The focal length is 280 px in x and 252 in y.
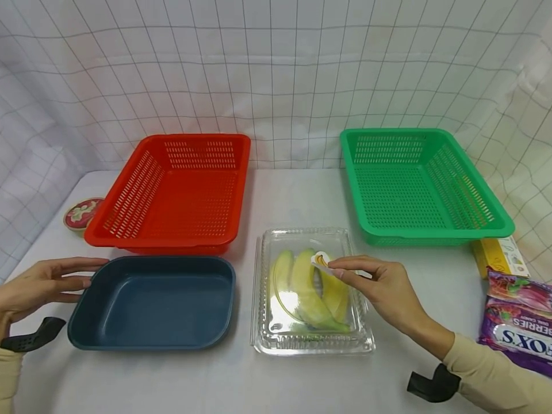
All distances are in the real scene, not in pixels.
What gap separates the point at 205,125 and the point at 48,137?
347mm

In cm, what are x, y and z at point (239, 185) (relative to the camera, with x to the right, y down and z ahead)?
(-7.3, -4.8, 55.7)

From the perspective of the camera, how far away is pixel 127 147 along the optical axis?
69.7cm

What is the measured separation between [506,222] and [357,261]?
307 millimetres

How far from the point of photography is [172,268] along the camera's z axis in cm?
48.4

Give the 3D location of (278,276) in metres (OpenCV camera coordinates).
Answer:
(0.005, 0.135, 0.486)

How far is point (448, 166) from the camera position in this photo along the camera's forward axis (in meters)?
0.63

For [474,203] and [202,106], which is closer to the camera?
[474,203]

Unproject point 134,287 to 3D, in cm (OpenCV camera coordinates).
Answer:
(-24.5, 15.4, 48.2)

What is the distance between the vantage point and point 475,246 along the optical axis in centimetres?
54.8

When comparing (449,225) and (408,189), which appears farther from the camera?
(408,189)

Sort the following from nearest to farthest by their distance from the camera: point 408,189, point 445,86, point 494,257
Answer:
point 494,257 < point 445,86 < point 408,189

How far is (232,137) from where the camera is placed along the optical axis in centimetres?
66.7

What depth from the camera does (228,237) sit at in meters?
0.47

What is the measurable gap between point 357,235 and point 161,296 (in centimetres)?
40.2

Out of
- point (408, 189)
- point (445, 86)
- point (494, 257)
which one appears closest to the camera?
point (494, 257)

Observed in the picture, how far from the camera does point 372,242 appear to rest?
0.56m

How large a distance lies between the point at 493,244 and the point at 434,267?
0.12 metres

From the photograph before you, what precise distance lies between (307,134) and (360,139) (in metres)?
0.13

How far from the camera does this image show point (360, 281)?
1.199ft

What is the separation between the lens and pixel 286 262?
1.650ft

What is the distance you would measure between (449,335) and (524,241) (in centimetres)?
36.4
